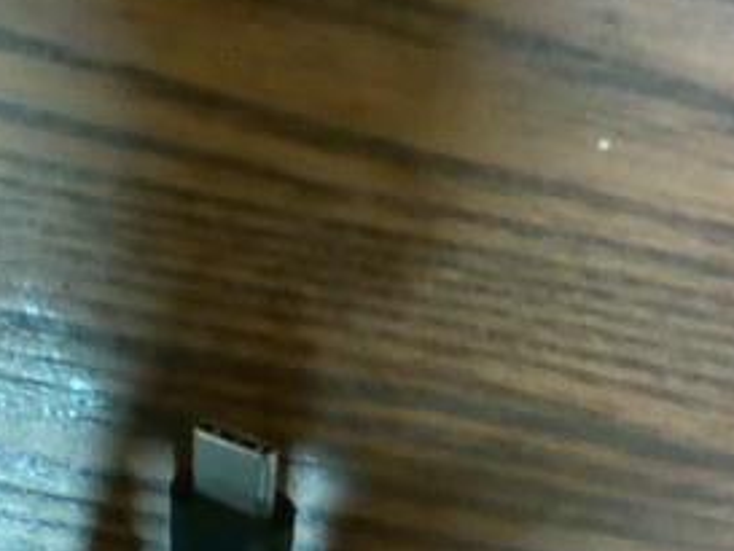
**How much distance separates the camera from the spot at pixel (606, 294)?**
7.9 cm

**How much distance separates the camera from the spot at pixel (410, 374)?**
8.1 cm

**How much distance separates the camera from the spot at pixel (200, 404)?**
8.0 cm

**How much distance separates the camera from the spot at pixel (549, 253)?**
7.7 cm

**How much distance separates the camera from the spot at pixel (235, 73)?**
6.8 cm

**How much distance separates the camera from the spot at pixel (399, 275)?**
7.6 cm

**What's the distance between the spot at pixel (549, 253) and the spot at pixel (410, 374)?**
1.6 cm

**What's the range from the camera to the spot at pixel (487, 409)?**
8.3 cm

